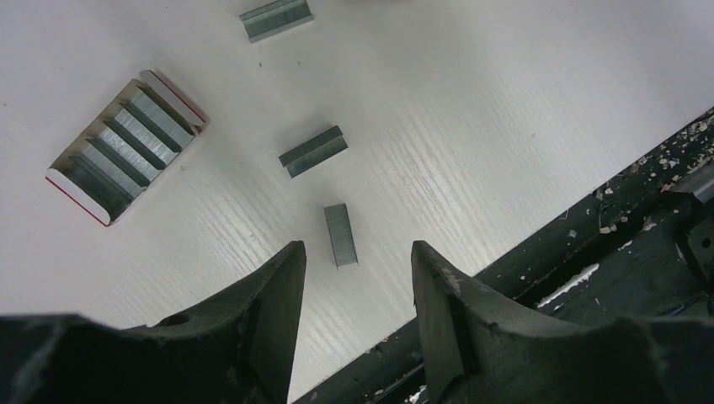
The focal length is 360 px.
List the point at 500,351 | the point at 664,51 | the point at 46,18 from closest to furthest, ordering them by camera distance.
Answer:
the point at 500,351, the point at 46,18, the point at 664,51

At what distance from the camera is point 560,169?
22.3 cm

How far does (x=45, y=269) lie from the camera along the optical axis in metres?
0.198

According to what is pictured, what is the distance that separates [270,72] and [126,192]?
100mm

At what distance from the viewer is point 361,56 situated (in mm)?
201

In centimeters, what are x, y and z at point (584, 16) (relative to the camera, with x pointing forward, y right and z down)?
(21.1, 13.0, -11.0)

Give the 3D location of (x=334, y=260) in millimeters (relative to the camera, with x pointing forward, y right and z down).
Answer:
(215, -17, 34)

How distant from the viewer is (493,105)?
0.697 ft

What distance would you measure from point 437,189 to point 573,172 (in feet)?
0.287

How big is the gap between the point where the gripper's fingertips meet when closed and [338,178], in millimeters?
69

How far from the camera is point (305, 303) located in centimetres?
21.6

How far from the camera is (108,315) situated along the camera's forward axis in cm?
20.5

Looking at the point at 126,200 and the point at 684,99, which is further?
the point at 684,99

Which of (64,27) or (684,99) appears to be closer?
(64,27)

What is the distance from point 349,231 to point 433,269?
0.107m

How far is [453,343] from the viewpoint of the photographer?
3.24 inches

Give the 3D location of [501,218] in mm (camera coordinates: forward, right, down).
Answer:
(223, 85, 9)

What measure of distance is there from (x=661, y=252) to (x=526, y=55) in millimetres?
156

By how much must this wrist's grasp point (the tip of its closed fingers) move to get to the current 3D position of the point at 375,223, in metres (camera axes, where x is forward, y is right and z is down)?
(0.065, 0.010, -0.007)

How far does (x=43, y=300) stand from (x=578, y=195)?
1.044 ft

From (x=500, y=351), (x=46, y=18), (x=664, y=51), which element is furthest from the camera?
(x=664, y=51)

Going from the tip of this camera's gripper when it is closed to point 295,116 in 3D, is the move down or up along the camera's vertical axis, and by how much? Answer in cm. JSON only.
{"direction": "up", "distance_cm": 6.7}

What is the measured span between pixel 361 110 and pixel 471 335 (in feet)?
0.518

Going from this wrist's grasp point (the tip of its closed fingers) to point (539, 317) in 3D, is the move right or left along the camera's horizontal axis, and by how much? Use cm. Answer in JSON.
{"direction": "right", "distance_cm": 3.9}

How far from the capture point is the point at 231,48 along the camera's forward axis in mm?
194

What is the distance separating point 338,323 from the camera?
0.723 feet

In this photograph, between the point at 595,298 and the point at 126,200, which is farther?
the point at 595,298
